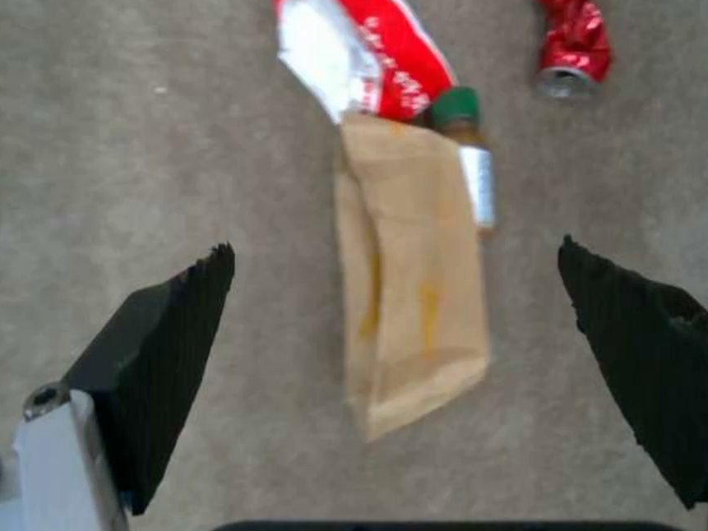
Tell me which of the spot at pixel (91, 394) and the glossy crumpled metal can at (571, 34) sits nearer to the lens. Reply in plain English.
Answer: Weighing the spot at pixel (91, 394) against the glossy crumpled metal can at (571, 34) for camera distance, the nearer is the spot at pixel (91, 394).
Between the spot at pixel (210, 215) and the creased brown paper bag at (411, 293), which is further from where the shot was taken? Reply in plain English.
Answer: Of the creased brown paper bag at (411, 293) and the spot at pixel (210, 215), the camera is farther from the spot at pixel (210, 215).
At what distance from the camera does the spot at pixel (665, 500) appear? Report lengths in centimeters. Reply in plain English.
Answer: Seen from the camera, the spot at pixel (665, 500) lies at a depth of 34.5 centimeters.
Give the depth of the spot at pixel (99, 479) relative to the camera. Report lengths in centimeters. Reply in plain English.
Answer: The camera sees the spot at pixel (99, 479) at a depth of 6.9 centimeters.
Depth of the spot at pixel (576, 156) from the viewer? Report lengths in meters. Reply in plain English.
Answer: The spot at pixel (576, 156) has a depth from the camera of 0.362 meters.
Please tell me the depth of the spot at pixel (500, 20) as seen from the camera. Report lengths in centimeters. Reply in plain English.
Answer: The distance from the camera to the spot at pixel (500, 20) is 37.5 centimeters.
